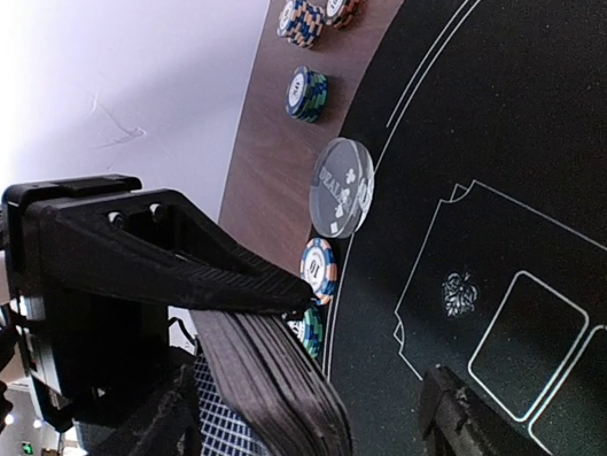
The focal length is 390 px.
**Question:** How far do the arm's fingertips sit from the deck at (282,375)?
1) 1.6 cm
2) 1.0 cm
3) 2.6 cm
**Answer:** 3)

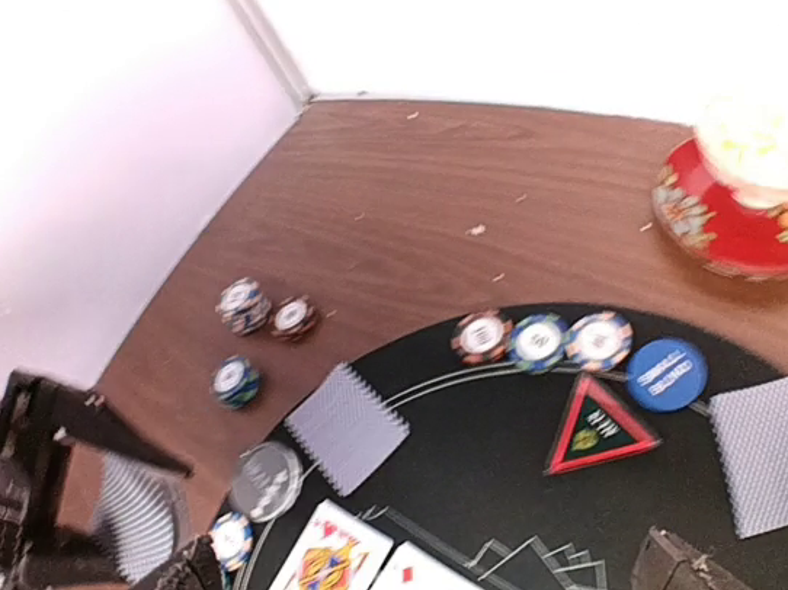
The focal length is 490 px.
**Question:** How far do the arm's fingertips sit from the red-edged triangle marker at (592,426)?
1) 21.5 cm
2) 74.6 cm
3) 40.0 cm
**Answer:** 1)

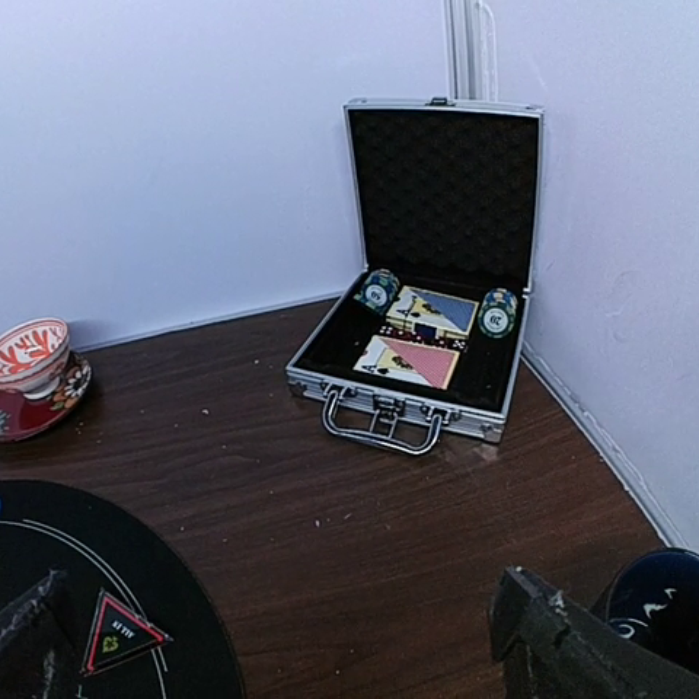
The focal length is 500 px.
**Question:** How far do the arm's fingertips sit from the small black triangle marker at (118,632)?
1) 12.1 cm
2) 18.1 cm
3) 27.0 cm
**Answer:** 3)

